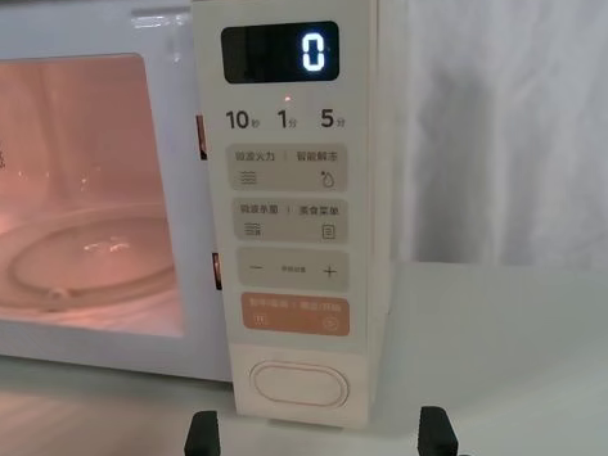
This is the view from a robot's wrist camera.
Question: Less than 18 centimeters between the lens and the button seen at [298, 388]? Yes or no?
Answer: no

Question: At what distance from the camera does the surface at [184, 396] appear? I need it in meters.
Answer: 0.341 meters

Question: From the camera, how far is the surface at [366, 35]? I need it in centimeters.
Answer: 21.6 centimeters

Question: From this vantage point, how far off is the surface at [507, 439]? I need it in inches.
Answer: 11.7 inches

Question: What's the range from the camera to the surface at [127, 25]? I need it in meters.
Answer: 0.235 meters

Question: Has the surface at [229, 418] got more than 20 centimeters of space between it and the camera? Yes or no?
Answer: yes

